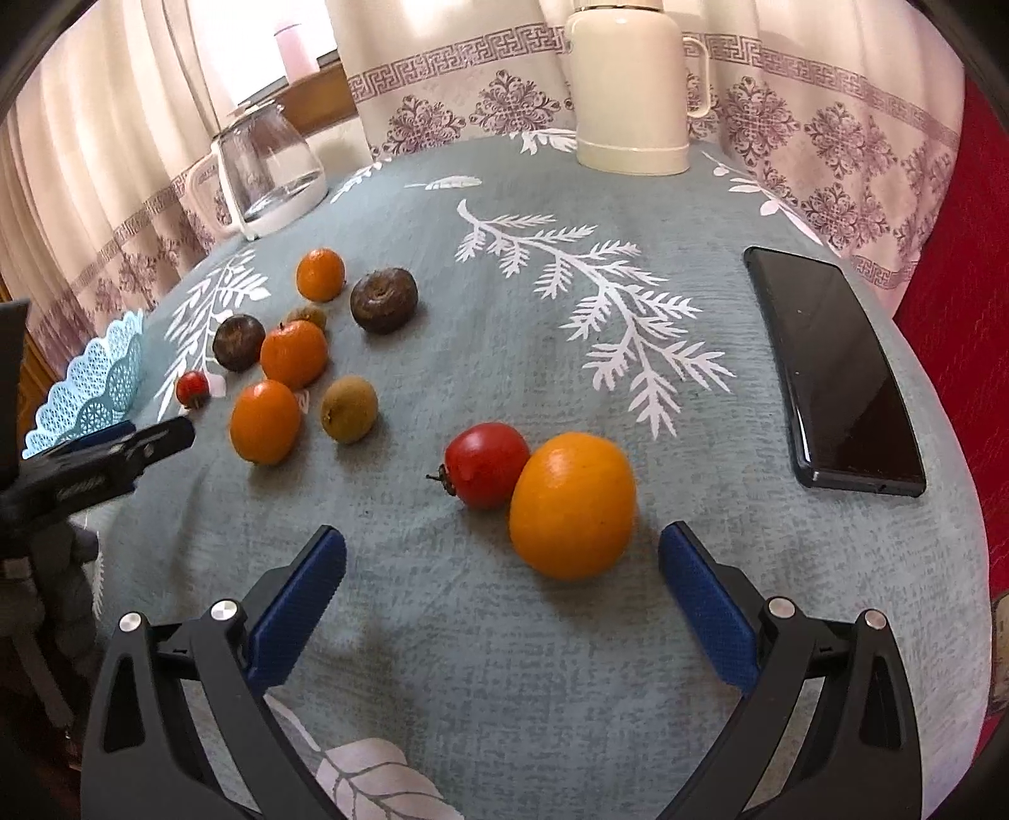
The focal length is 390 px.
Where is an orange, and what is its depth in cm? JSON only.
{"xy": [572, 502], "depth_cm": 9.7}
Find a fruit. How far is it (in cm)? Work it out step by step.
Pixel: (485, 459)
Endpoints: (460, 498), (510, 427)
Size in the image = sqrt((510 - 460)^2 + (498 - 427)^2) = 87 px
True size ≈ 2.9 cm
Distance from the camera = focal length * true size / size in the image = 390 * 2.9 / 87 = 13.0 cm
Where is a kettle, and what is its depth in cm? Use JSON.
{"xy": [649, 129], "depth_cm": 27.4}
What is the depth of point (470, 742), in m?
0.08
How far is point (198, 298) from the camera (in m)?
0.34
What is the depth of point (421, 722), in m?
0.09
